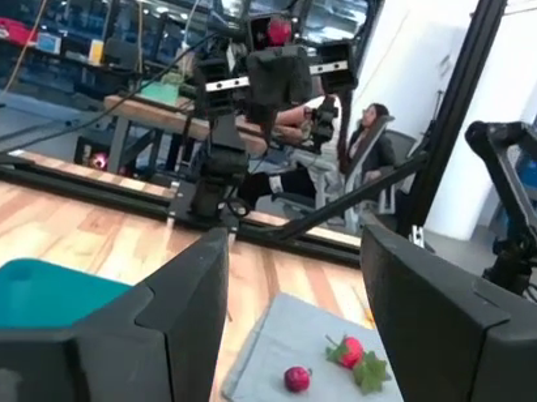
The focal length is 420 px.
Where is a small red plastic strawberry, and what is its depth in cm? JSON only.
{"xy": [344, 354], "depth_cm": 46.9}
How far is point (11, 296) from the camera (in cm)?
37.0
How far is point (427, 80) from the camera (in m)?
4.455
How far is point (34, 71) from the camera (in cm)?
385.7
